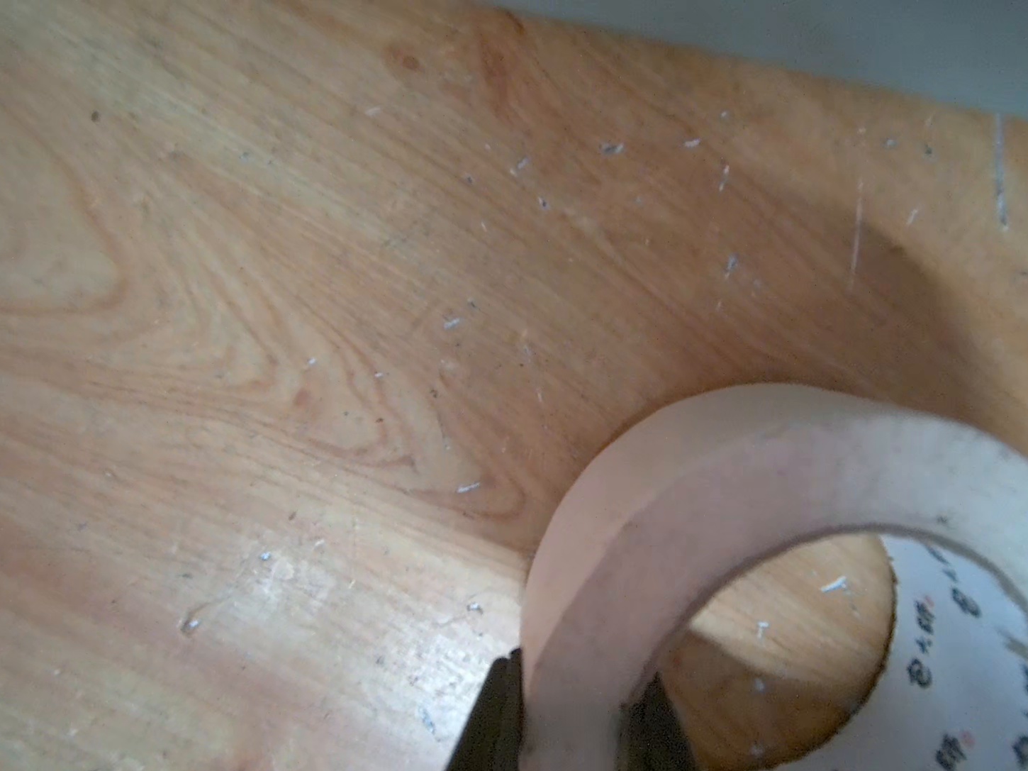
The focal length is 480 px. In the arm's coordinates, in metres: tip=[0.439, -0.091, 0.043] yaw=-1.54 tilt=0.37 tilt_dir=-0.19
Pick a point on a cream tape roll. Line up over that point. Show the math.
Cream tape roll: at (980, 749)
Spot straight below the gripper: (567, 682)
Error right in the picture ≈ 0.084 m
Error up in the picture ≈ -0.015 m
Picture right, in the arm's axes = (cos(yaw), sin(yaw)) = (cos(-1.54), sin(-1.54)) = (0.031, -1.000)
Picture up, in the arm's axes = (-sin(yaw), cos(yaw)) = (1.000, 0.031)
Move = error right × picture right + error up × picture up = 0.084 × (0.031, -1.000) + (-0.015) × (1.000, 0.031) = (-0.012, -0.084) m
Goal = tip + move = (0.439, -0.091) + (-0.012, -0.084) = (0.427, -0.175) m
Length of the move = √((-0.012)² + (-0.084)²) = 0.085 m
Lined up to begin with (within 0.02 m)? 0.085 ≥ 0.02, so no
